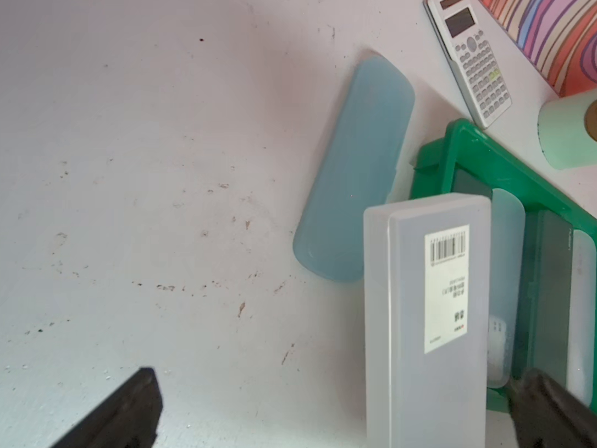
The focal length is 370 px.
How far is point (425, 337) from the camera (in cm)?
19.4
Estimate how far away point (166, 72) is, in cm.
28.5
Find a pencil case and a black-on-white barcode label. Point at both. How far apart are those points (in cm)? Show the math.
Pencil case: at (402, 398), depth ~ 18.9 cm
Black-on-white barcode label: at (447, 284), depth ~ 20.3 cm
Offset across the image ~ 5.8 cm
Depth offset = 20.3 - 18.9 = 1.4 cm
Distance = sqrt(offset across the image**2 + depth offset**2) = sqrt(5.8**2 + 1.4**2) = 6.0 cm
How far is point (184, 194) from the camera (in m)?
0.28
